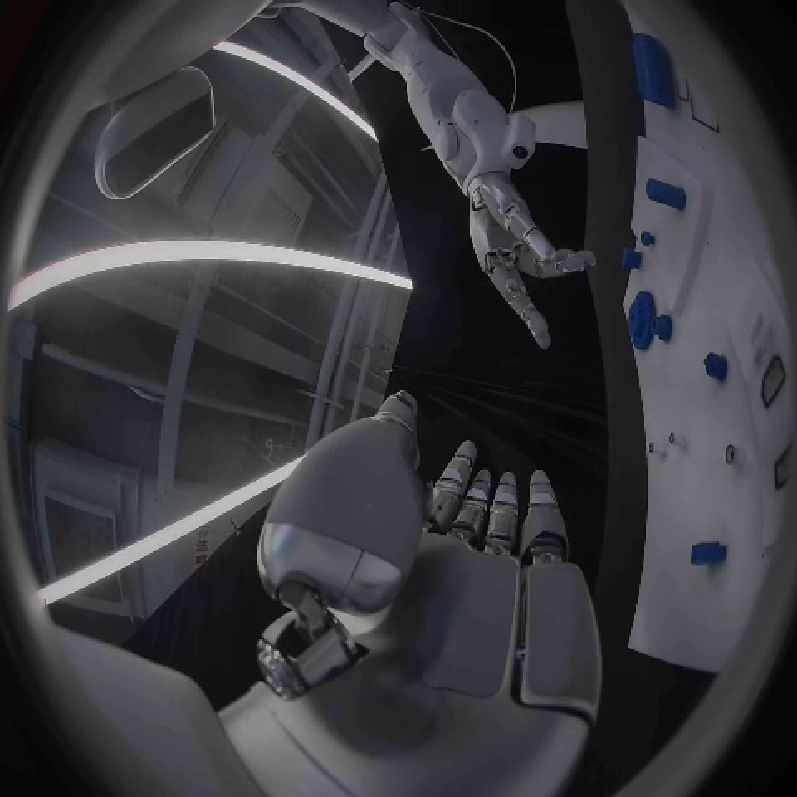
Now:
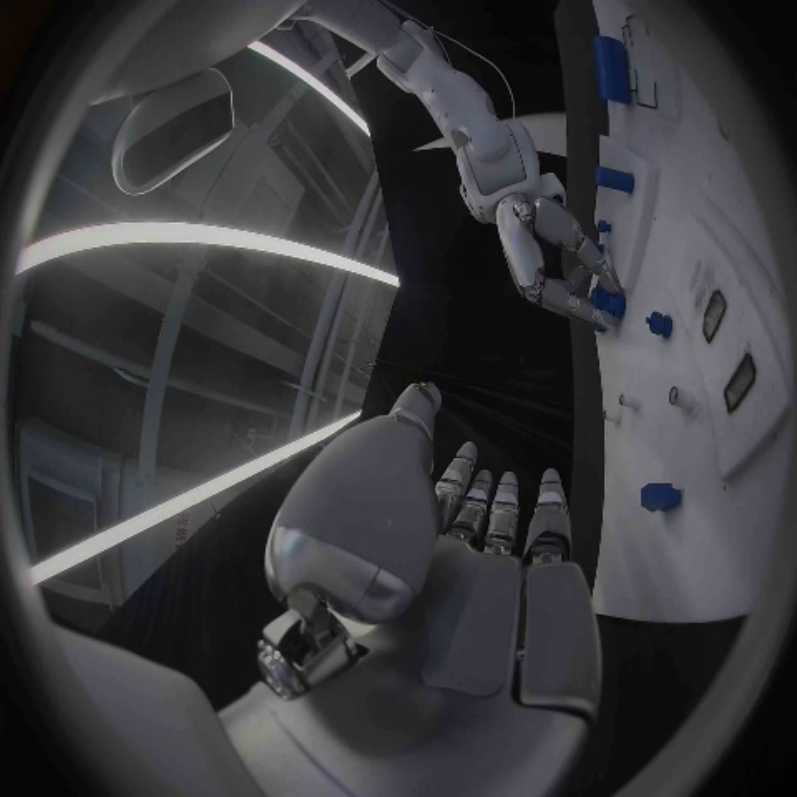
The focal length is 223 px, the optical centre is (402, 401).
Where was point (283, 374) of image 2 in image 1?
[298, 383]
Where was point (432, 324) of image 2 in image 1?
[449, 327]
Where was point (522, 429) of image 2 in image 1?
[545, 432]
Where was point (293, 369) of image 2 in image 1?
[308, 377]
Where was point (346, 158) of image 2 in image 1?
[352, 163]
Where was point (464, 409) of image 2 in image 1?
[484, 413]
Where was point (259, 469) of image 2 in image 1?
[278, 480]
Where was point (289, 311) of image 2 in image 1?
[303, 320]
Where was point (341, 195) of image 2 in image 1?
[349, 200]
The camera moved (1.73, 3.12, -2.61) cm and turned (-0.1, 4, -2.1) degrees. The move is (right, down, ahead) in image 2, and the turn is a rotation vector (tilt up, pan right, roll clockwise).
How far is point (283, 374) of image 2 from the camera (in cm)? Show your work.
Match in image 1: (298, 383)
Lens distortion: too large to triangulate
Depth by eye ≈ 215.0 cm
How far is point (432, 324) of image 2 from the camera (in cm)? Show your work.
Match in image 1: (449, 327)
Lens distortion: too large to triangulate
Depth by eye ≈ 143.0 cm
